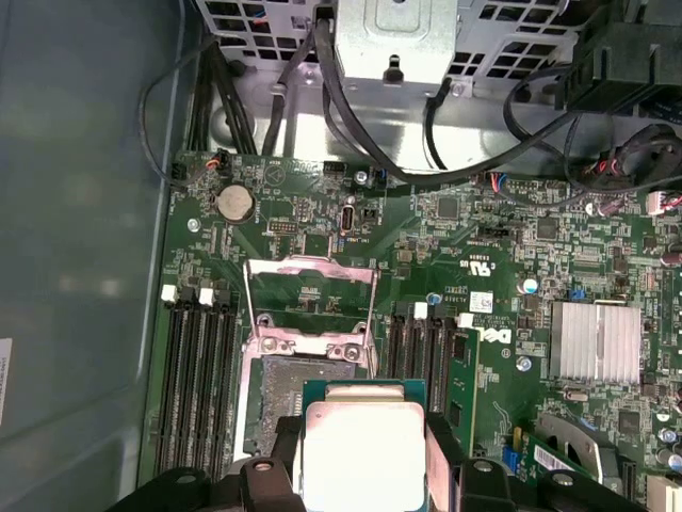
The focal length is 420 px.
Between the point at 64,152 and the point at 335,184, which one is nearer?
the point at 64,152

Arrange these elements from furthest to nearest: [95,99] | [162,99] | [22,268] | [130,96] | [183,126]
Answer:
[183,126] → [162,99] → [130,96] → [95,99] → [22,268]

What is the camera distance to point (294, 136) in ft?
0.87

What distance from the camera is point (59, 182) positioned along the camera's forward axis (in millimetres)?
152

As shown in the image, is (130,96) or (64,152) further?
(130,96)

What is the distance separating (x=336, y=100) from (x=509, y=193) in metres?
0.12

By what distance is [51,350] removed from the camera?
0.520ft

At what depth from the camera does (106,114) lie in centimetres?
18.0

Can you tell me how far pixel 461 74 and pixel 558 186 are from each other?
0.09 m

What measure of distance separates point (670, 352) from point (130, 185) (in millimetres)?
306

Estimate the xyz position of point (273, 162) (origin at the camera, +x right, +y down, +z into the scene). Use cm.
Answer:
(-3.8, -5.7, 24.8)

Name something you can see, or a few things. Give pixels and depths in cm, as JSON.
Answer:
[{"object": "cpu cover", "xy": [310, 270], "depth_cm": 24.3}]

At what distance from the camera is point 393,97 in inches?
10.48

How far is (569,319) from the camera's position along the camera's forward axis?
23.0 centimetres

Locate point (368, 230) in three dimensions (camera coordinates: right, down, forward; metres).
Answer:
(0.017, -0.017, 0.245)

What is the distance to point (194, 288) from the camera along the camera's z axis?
229 mm

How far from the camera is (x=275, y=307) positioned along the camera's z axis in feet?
0.79
